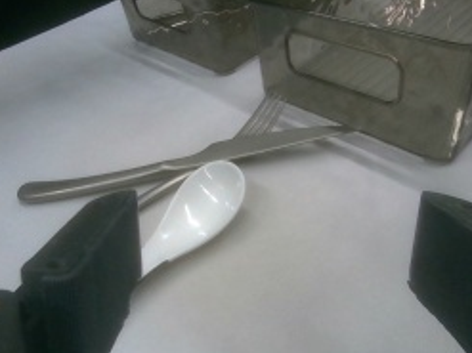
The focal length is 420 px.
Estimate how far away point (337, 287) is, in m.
0.20
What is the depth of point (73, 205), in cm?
27.3
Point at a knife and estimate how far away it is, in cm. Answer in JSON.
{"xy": [178, 165], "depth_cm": 27.3}
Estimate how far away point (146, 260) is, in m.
0.22
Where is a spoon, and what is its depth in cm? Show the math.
Position in the image: (197, 210)
Edges: (163, 262), (233, 165)
Size in pixels = sqrt((233 - 163)^2 + (262 - 165)^2) = 120 px
Actual size: about 6.7 cm
Depth = focal length * actual size / size in pixels = 420 * 6.7 / 120 = 23.4 cm
